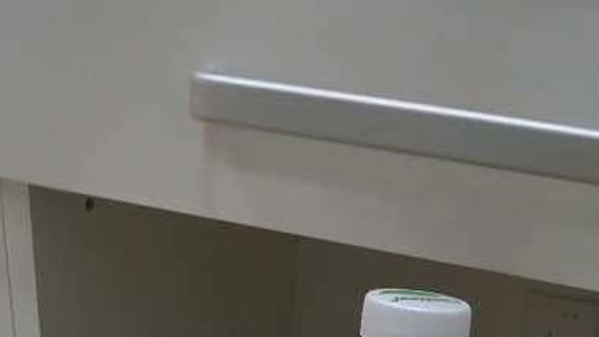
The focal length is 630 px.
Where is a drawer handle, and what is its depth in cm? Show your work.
Location: (476, 138)
Edges: (475, 163), (482, 112)
Size in the image = √((482 - 475)² + (163 - 112)²) = 51 px
True size ≈ 2.0 cm
Distance = focal length × true size / size in the image = 630 × 2.0 / 51 = 24.7 cm
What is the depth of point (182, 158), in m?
0.285
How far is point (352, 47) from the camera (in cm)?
25.5
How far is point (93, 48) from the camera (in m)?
0.279
